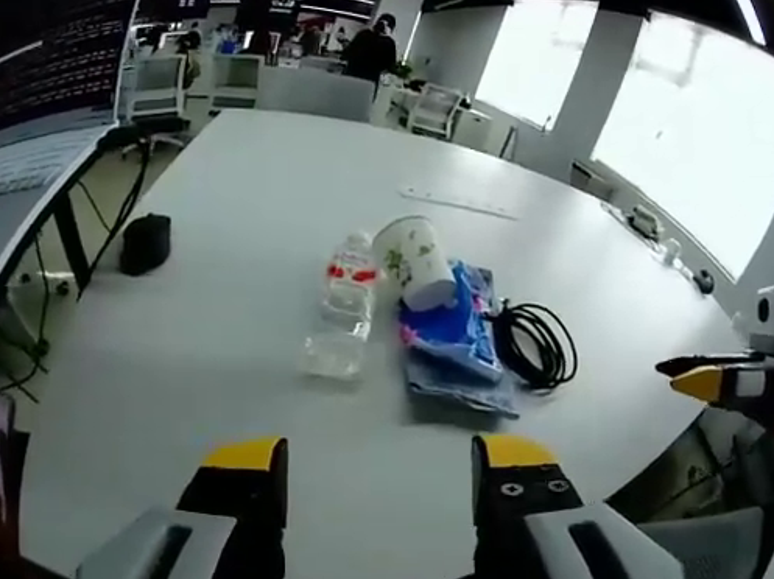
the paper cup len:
93 millimeters.
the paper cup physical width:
57 millimeters.
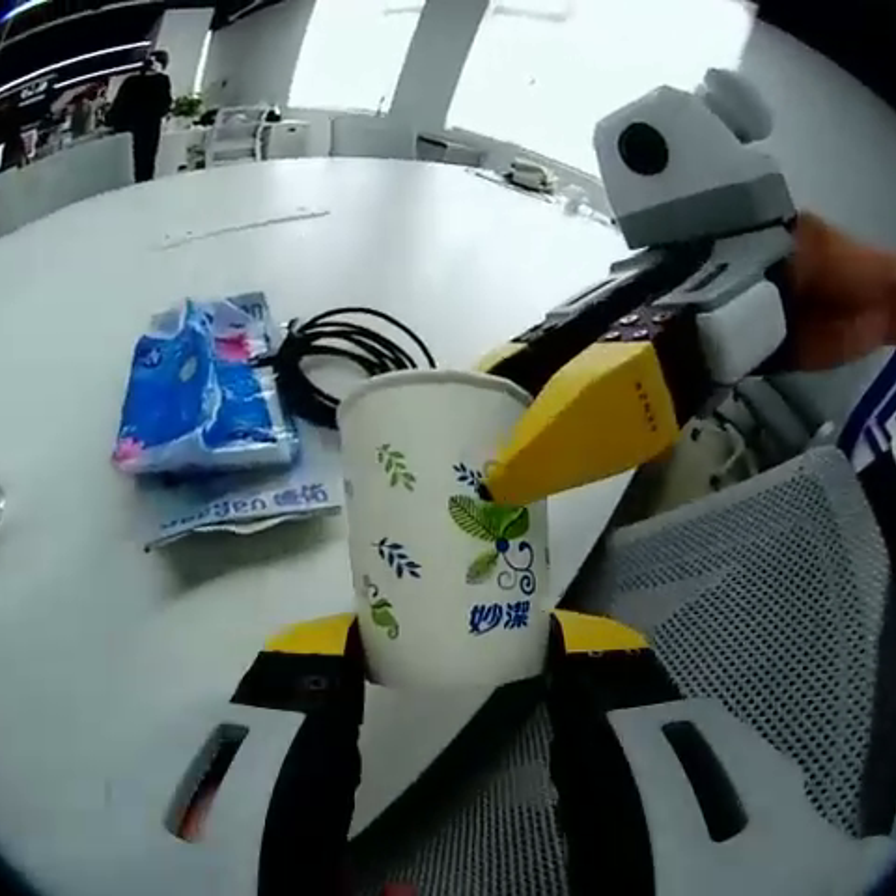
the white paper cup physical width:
52 millimeters.
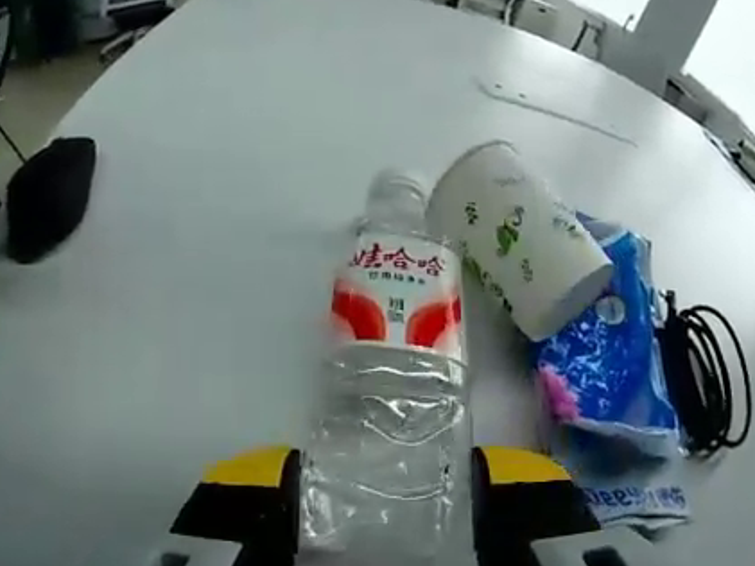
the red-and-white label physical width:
43 millimeters.
